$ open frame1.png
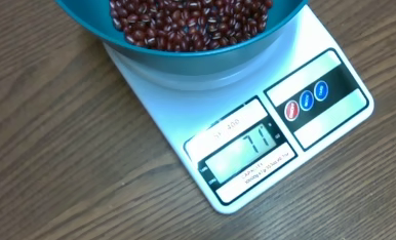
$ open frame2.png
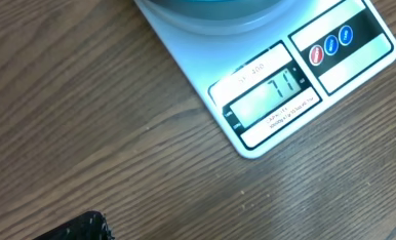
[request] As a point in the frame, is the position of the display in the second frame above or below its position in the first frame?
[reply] above
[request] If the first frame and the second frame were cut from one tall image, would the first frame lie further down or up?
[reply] up
